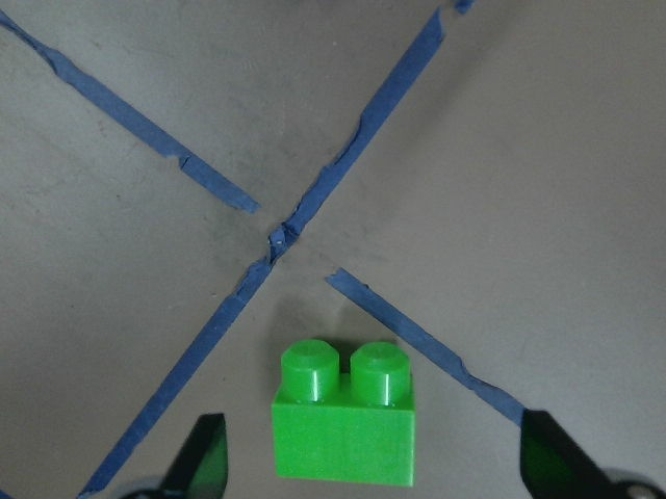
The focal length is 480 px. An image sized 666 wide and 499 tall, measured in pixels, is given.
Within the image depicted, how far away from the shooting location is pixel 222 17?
20.2 cm

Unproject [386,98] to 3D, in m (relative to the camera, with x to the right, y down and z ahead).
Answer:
(0.021, -0.063, 0.202)

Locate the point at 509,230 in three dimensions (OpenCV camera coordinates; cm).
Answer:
(7.5, -0.8, 21.0)

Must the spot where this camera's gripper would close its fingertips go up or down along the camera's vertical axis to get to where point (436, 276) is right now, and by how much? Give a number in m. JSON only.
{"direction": "up", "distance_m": 0.046}

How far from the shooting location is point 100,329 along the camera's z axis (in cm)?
24.7

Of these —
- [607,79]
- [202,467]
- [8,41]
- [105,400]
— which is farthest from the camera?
[105,400]

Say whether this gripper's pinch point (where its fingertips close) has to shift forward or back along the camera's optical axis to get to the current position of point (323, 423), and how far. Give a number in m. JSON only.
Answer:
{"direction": "forward", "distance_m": 0.049}

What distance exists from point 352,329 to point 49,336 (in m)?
0.159

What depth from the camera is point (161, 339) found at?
244mm

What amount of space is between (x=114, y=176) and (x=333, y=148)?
0.339 ft

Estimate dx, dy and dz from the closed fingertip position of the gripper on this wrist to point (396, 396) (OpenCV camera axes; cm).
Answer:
(1.5, 0.5, 4.7)

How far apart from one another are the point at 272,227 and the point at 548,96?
0.129 meters

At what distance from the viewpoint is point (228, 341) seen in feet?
0.788

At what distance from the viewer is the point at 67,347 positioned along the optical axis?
9.94 inches

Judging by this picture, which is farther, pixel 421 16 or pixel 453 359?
pixel 453 359

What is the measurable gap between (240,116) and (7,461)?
0.243m

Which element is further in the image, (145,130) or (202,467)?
(145,130)

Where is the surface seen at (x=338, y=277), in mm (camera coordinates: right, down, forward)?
(2, 13, 225)

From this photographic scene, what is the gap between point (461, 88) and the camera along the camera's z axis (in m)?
0.198

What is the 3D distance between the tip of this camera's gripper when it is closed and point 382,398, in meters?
0.046

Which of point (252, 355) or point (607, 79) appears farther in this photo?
point (252, 355)

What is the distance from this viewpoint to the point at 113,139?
22.1 centimetres

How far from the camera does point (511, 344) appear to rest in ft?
0.731

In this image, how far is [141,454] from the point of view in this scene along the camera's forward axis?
0.866ft

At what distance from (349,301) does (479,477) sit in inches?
4.42

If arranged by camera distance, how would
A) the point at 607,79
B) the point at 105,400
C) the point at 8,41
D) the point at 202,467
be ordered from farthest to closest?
1. the point at 105,400
2. the point at 8,41
3. the point at 607,79
4. the point at 202,467
